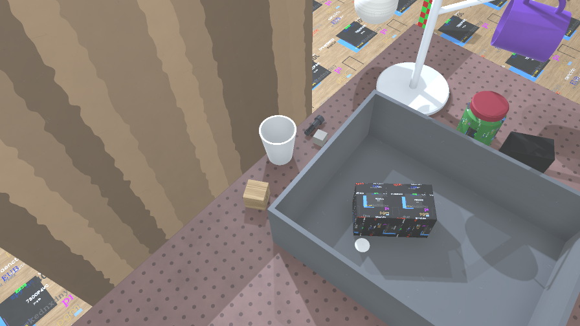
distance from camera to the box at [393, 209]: 0.672 m.
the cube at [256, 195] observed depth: 0.738 m.
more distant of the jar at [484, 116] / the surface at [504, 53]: The surface at [504, 53].
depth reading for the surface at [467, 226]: 0.728 m.
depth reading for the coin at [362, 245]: 0.713 m.
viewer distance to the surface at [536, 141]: 0.724 m.
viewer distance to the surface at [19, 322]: 1.425 m.
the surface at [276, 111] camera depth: 1.456 m.
